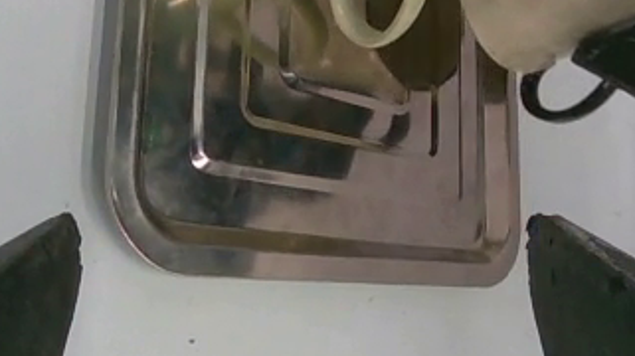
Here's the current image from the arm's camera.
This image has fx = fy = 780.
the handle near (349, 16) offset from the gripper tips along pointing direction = 0.189 meters
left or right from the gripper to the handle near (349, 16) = Right
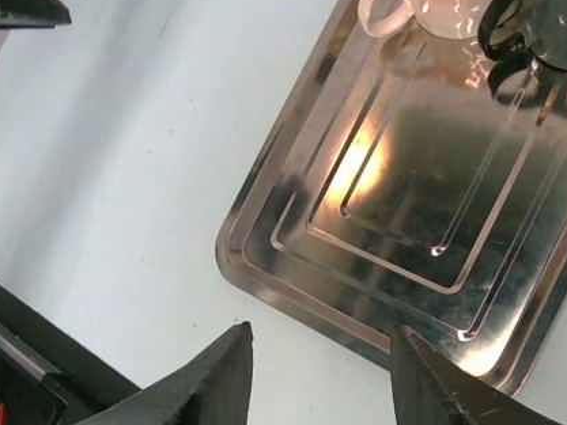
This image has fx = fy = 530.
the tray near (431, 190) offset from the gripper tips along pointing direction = 0.208 meters
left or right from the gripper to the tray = Right
